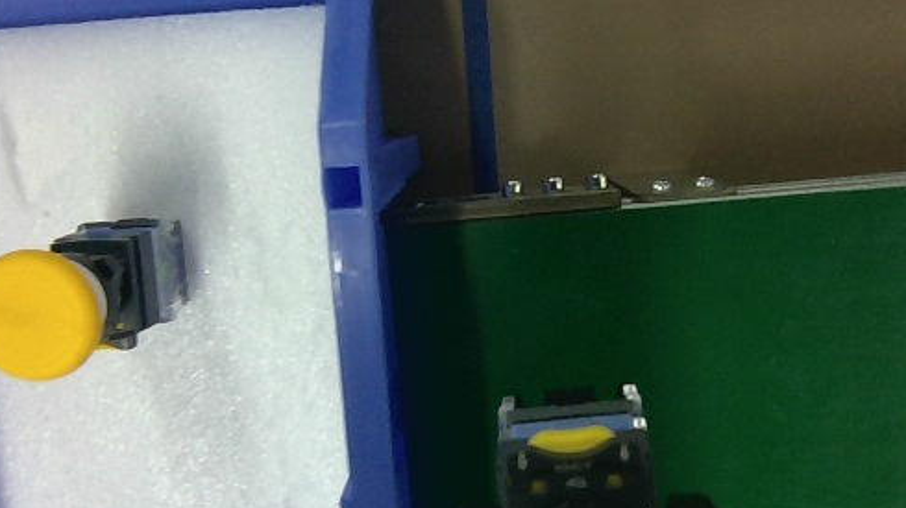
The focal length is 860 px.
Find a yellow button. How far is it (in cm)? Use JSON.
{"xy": [36, 303], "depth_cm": 24.4}
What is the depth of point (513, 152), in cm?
34.8
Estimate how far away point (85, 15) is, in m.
0.309
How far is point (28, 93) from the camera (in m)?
0.312
